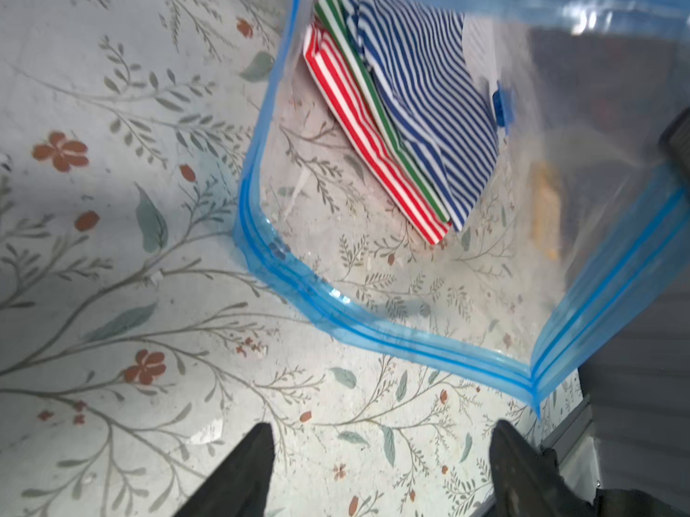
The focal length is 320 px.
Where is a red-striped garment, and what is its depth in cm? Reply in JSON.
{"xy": [329, 69], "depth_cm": 21.1}
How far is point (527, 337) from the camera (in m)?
0.435
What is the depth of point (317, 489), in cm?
19.8
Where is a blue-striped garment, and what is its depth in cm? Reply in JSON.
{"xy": [407, 36], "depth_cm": 24.6}
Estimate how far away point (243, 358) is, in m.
0.178
